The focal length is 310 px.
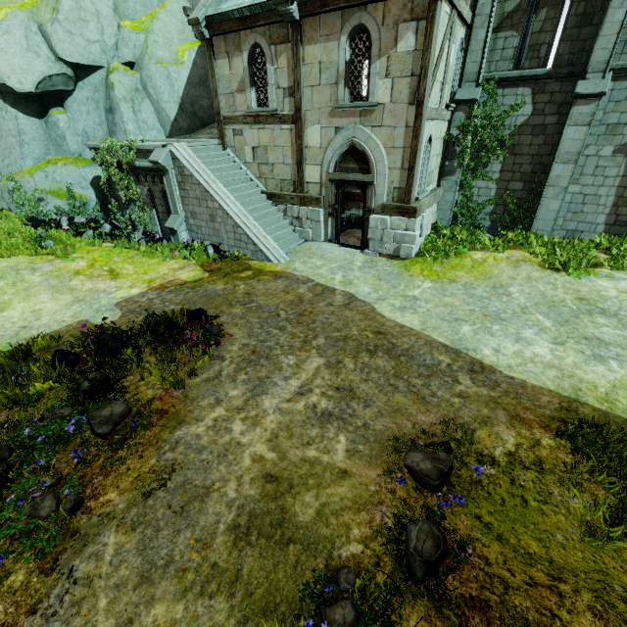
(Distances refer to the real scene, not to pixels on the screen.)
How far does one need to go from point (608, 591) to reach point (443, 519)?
156 centimetres

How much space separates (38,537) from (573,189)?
658 inches

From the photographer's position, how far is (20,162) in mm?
15500

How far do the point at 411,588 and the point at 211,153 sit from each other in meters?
14.4

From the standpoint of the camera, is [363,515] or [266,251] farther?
[266,251]

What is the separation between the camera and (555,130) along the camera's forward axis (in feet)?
36.8

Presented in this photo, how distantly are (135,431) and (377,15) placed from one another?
39.1ft

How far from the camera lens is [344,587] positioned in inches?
129

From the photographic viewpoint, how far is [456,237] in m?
12.1

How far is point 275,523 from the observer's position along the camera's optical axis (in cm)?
396

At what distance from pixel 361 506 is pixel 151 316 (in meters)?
6.47

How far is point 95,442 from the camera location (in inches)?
195

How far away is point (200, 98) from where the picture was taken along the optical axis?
54.4ft

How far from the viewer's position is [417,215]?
417 inches

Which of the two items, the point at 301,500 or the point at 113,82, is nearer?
the point at 301,500

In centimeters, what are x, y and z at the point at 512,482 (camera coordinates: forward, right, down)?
(436, 277, 235)

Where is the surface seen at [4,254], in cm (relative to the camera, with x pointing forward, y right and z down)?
(995, -981, -188)

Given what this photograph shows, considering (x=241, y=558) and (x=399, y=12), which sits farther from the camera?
(x=399, y=12)

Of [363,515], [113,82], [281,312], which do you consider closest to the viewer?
[363,515]

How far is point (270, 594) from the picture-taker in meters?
3.36

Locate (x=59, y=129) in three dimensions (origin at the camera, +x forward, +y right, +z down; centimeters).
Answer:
(1558, -1263, -913)

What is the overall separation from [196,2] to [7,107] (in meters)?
10.6

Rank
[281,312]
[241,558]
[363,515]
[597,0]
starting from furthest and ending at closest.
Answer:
[597,0], [281,312], [363,515], [241,558]
